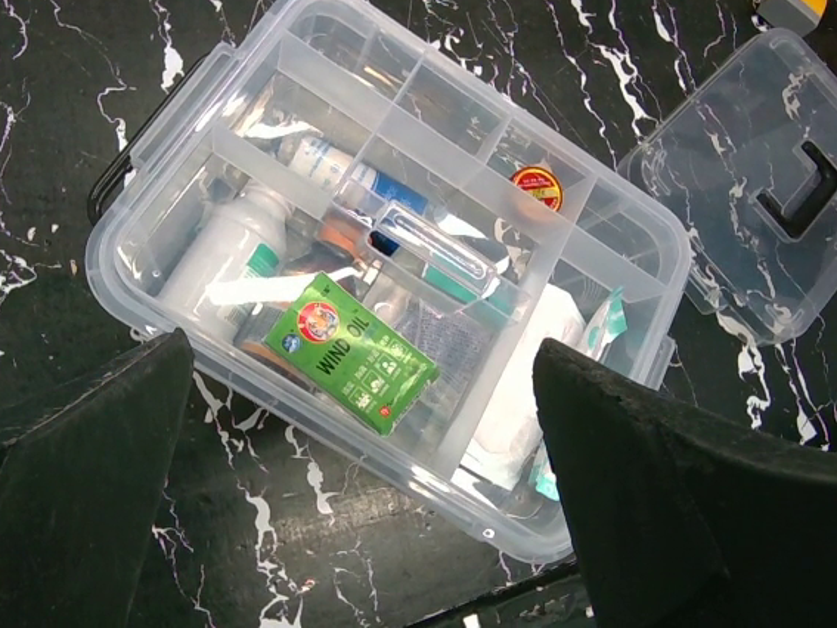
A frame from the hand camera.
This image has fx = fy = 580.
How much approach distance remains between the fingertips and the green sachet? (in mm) around 31 mm
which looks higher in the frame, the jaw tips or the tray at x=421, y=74 the tray at x=421, y=74
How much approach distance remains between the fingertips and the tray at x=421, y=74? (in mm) around 144 mm
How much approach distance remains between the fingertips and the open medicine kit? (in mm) around 135 mm
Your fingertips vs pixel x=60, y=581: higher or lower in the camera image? higher
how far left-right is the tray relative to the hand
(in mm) right 25 mm
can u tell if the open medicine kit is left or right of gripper right
